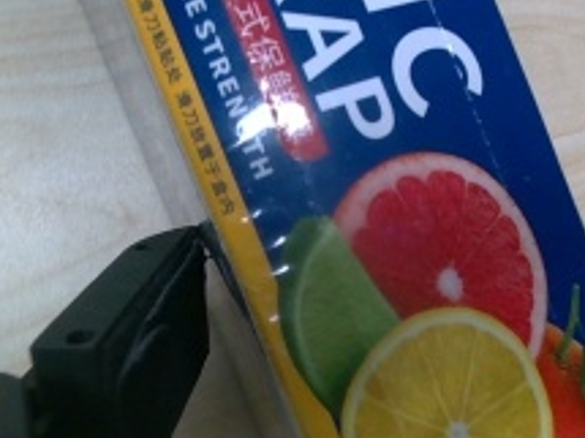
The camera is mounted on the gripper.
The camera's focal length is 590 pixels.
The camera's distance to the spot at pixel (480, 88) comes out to 79 mm.
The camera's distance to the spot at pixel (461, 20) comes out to 79 mm.
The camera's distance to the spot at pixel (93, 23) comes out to 121 mm.
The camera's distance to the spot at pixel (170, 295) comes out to 81 mm.
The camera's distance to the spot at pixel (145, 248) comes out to 89 mm.
